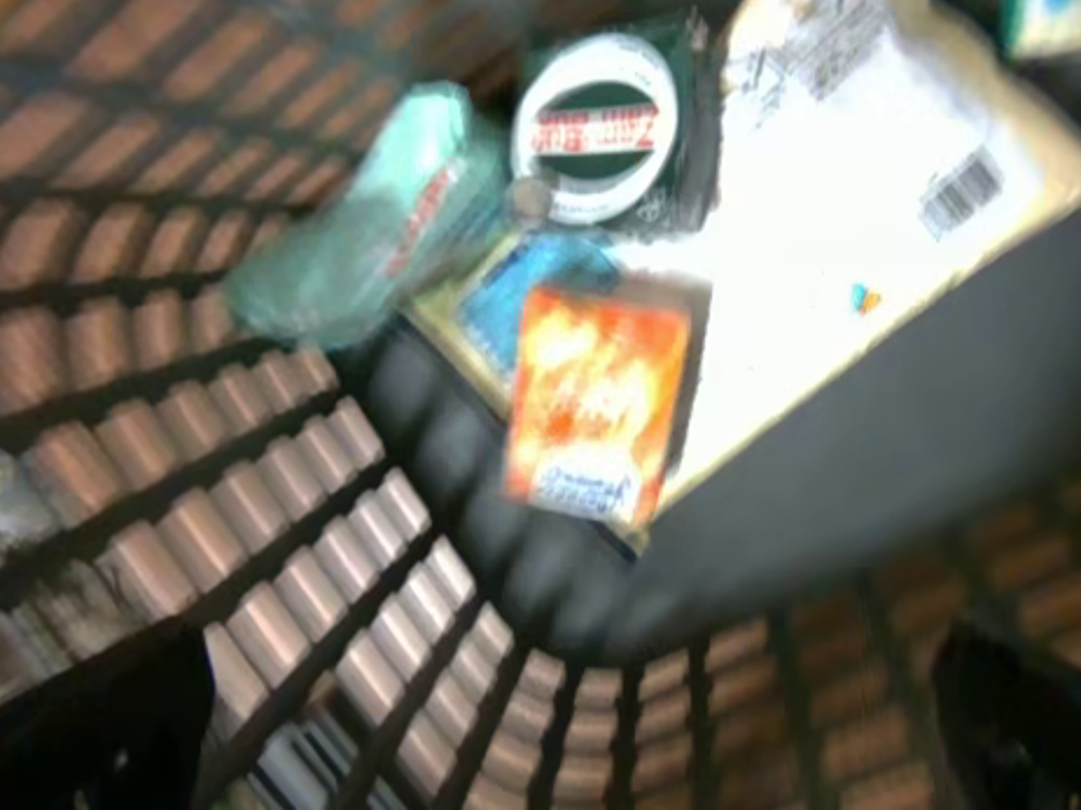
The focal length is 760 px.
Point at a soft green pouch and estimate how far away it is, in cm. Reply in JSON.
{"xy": [363, 215], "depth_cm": 25.6}
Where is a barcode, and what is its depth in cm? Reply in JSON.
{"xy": [963, 192], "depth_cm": 23.6}
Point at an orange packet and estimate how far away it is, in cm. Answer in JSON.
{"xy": [596, 402], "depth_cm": 24.9}
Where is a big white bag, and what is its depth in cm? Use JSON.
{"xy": [867, 227], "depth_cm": 24.3}
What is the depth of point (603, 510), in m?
0.26
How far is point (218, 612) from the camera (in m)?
0.22
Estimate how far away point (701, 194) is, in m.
0.24
